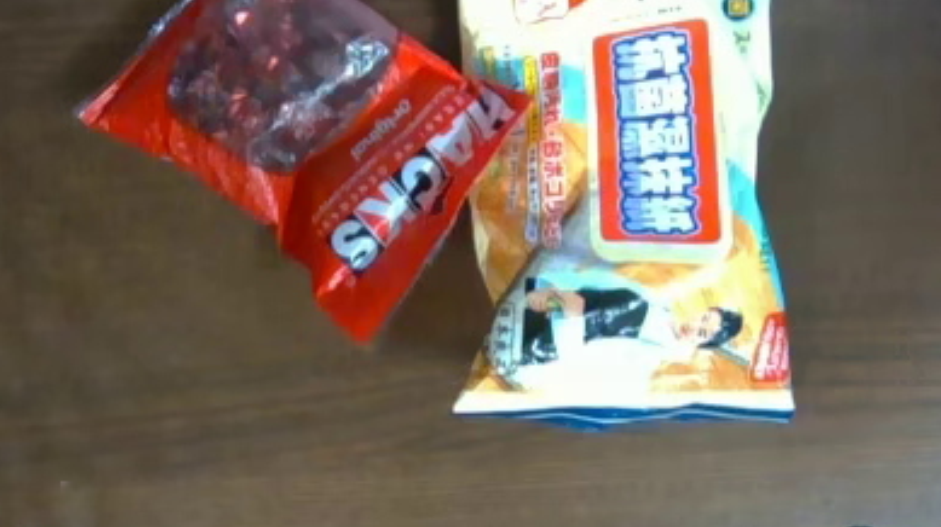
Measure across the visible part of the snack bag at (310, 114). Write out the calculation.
True size ≈ 13.7 cm
Opposite edges: (176, 7), (450, 226)
Size in the image = √((450 - 176)² + (226 - 7)²) = 351 px
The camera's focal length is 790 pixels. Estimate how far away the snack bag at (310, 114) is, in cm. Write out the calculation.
Distance = focal length × true size / size in the image = 790 × 13.7 / 351 = 30.8 cm
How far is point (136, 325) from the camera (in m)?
0.337
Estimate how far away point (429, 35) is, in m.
0.333
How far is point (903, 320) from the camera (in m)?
0.329
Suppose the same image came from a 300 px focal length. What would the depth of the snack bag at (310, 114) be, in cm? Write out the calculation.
Distance = focal length × true size / size in the image = 300 × 13.7 / 351 = 11.7 cm
